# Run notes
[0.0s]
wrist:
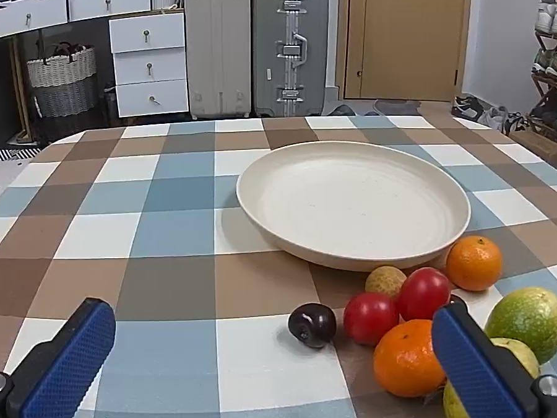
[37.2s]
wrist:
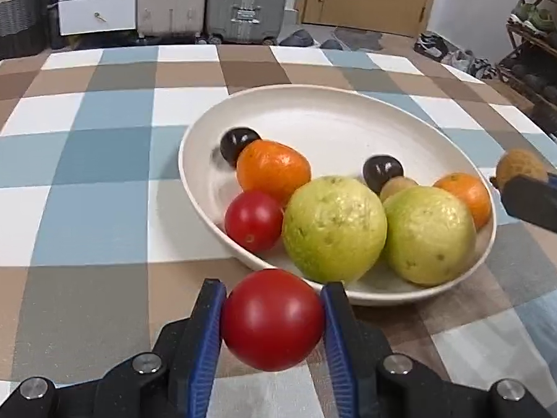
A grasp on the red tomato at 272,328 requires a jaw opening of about 3.0 centimeters.
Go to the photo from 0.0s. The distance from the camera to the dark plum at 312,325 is 19.3 centimeters.
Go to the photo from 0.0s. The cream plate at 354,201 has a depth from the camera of 33.8 centimeters.
